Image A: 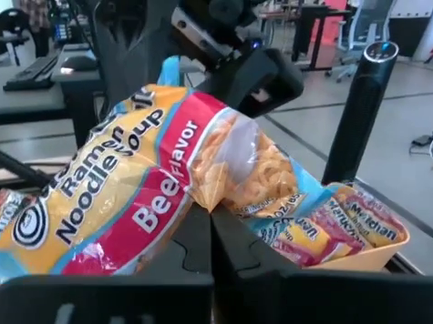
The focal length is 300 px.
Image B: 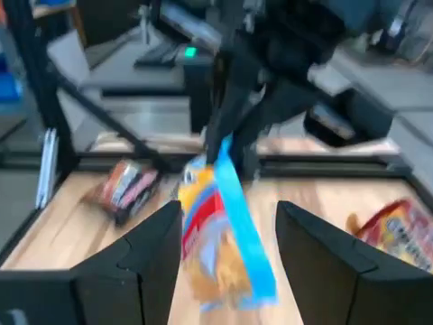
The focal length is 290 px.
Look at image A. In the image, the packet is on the right.
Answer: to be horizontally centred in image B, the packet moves right.
